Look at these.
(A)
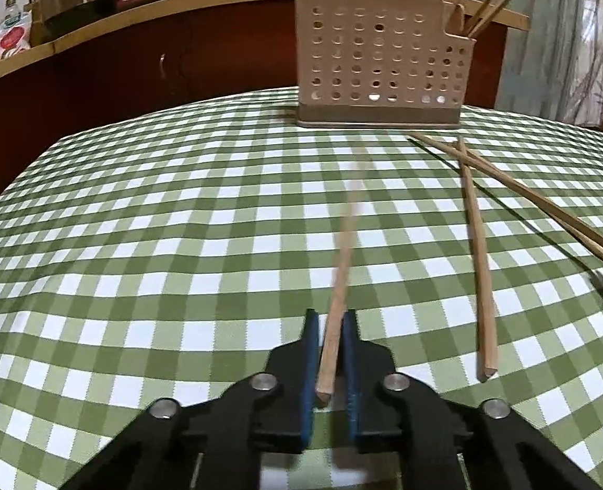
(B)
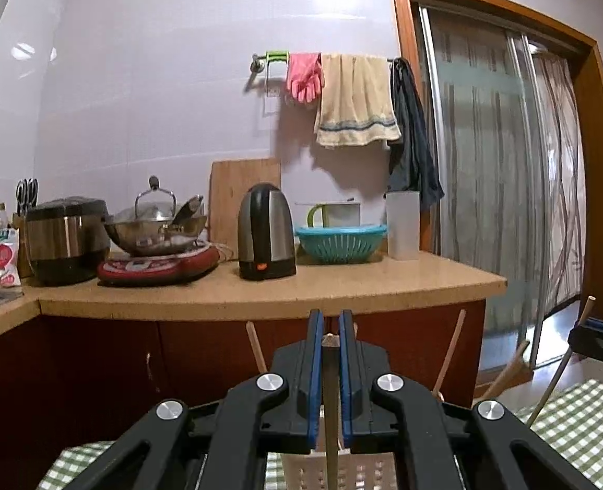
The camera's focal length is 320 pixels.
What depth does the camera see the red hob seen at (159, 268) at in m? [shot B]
0.718

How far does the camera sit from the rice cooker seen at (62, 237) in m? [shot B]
0.709

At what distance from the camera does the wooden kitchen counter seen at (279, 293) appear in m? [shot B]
0.648

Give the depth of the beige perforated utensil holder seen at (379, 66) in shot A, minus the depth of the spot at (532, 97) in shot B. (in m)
-0.994

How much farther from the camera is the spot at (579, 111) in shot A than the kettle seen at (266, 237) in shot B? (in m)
0.538

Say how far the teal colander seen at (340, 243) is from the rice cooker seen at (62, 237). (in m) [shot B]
0.793

